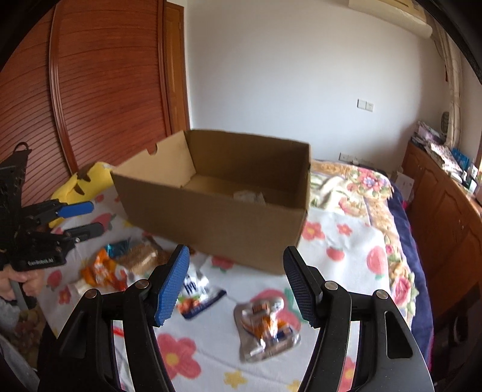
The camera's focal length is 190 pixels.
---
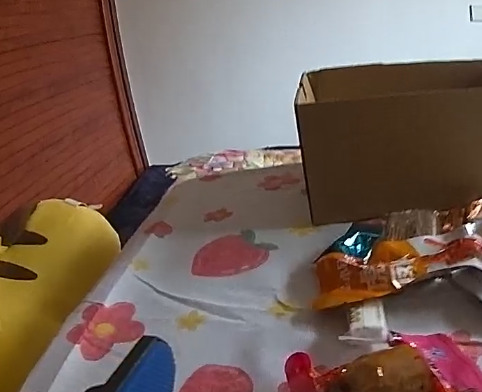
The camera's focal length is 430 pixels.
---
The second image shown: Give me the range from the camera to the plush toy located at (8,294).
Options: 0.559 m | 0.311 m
0.559 m
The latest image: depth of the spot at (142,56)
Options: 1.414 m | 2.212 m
2.212 m
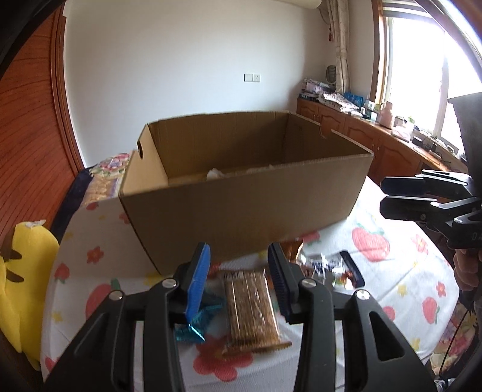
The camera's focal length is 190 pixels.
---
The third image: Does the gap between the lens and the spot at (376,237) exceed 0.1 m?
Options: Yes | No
Yes
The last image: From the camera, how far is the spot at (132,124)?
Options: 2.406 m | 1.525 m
1.525 m
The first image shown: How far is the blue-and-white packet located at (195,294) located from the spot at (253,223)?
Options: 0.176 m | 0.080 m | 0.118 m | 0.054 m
0.118 m
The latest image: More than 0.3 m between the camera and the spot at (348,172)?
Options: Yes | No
No
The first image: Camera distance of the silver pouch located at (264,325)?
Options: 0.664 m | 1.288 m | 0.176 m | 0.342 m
0.176 m
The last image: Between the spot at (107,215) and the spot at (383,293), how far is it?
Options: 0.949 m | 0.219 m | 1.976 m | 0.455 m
0.455 m
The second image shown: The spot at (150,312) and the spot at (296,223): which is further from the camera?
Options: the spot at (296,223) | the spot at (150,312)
the spot at (296,223)
